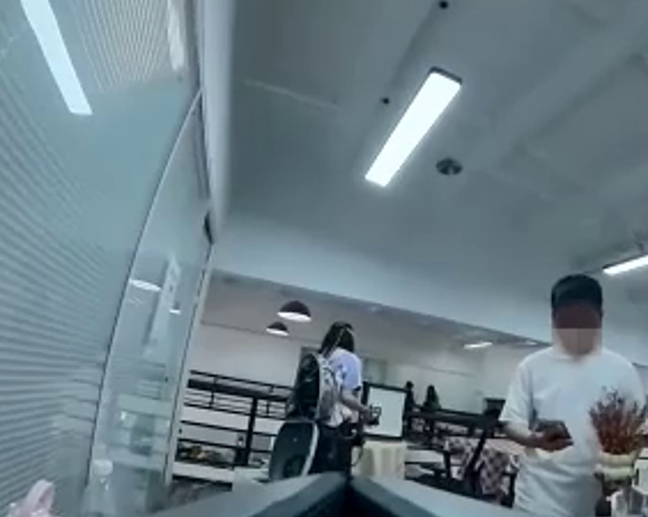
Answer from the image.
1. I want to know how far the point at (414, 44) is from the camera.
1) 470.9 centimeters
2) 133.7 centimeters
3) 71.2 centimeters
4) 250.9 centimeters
4
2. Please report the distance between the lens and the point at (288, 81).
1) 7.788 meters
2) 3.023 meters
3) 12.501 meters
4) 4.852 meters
2
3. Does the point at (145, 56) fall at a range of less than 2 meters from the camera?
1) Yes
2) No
1
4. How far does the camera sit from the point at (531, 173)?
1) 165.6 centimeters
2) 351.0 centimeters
2
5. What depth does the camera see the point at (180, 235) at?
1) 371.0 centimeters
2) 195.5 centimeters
2
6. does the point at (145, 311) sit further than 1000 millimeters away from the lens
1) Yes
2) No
1
